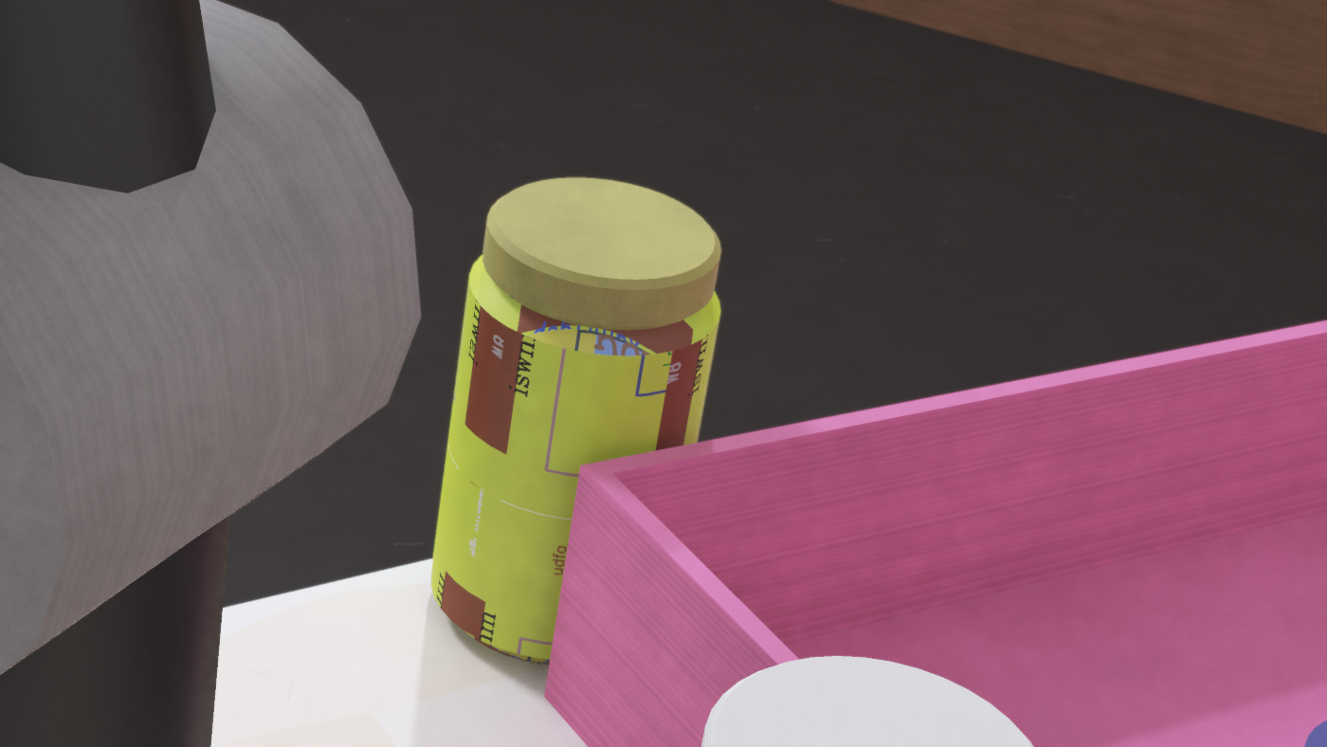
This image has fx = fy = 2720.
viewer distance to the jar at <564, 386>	711 mm
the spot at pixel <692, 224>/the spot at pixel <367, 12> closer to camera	The spot at pixel <692, 224>
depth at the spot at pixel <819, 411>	2473 mm
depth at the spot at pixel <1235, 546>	868 mm
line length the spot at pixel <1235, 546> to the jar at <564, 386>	266 mm
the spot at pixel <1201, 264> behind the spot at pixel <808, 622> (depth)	2089 mm
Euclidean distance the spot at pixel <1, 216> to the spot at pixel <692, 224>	313 mm
